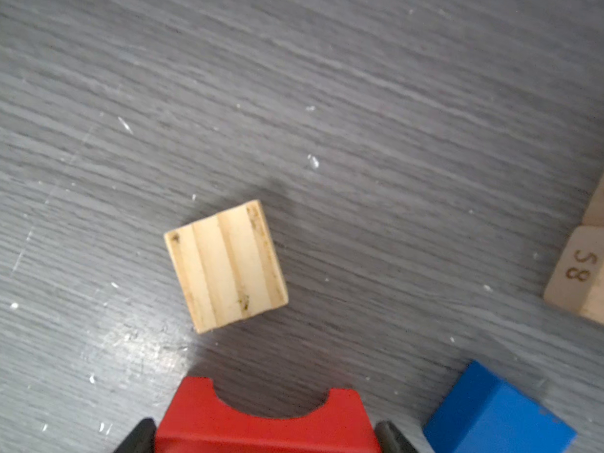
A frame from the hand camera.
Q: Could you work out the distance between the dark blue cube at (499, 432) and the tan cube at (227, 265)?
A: 9.0 cm
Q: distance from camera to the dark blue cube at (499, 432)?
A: 9.7 cm
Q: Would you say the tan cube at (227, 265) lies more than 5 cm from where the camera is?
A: yes
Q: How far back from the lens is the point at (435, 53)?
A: 10.2 cm
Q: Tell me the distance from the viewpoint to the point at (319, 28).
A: 10.0 cm
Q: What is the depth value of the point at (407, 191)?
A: 10.5 cm
